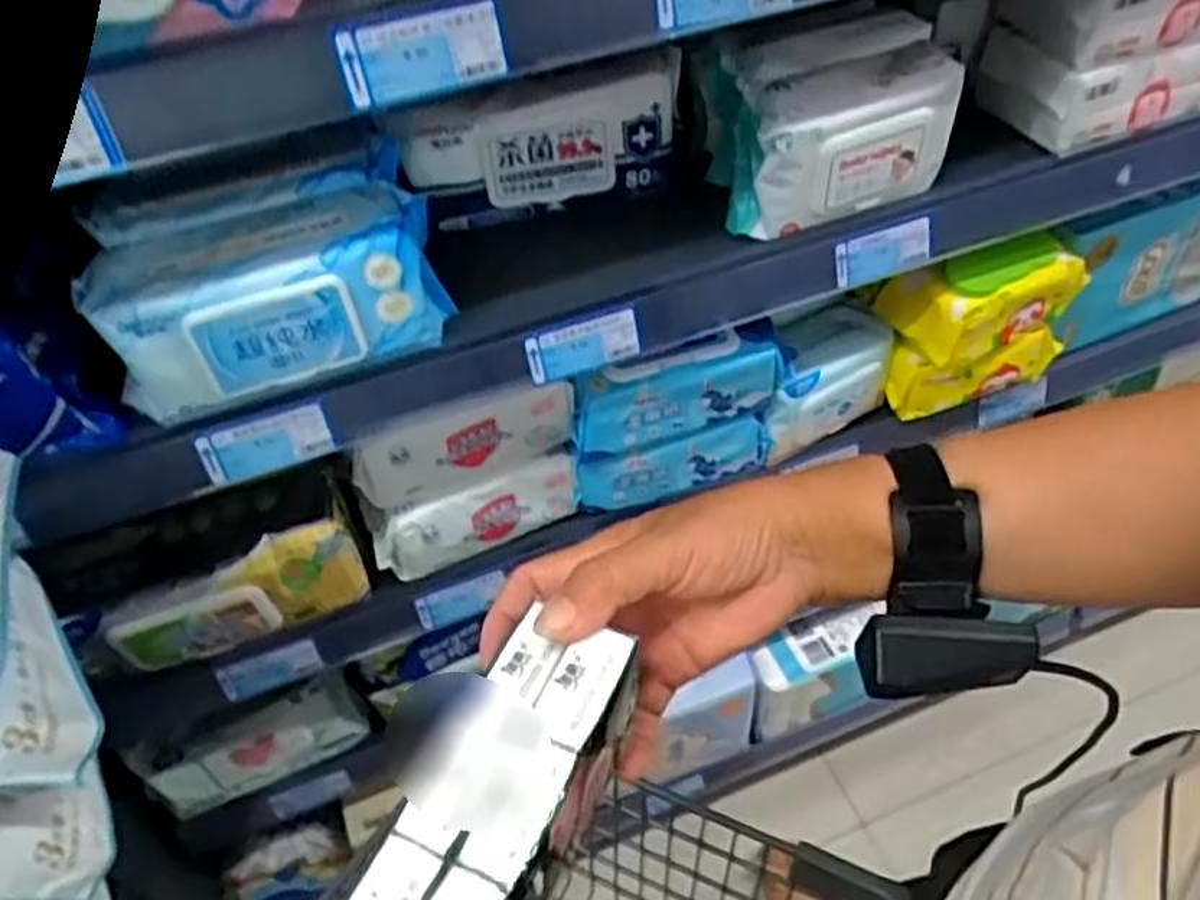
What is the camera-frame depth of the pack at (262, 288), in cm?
56.5
